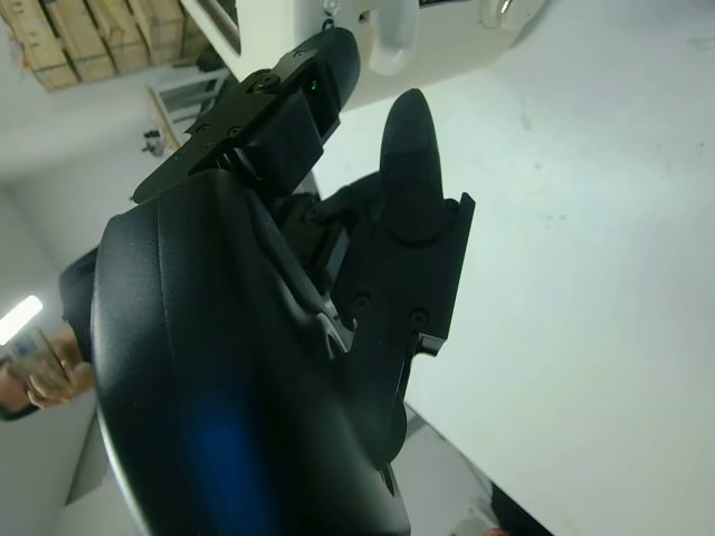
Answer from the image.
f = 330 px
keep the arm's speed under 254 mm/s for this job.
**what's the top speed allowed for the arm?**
254 mm/s

**How far away from the viewer does the small white lever at (391, 38) sit, in cm?**
12.9 cm

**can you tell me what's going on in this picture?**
a black robot gripper is reaching over a white surface toward a pale object with a white lever-like part, with a cluttered room behind it.

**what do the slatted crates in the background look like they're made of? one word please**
wood

**Is distance camera to pixel (210, 69) smaller than 200 cm?**
nope

**Could you work out the distance between pixel (488, 208) and the small white lever at (391, 38), in cm?**
20.0 cm

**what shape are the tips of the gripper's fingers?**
they're rounded and taper toward the end.

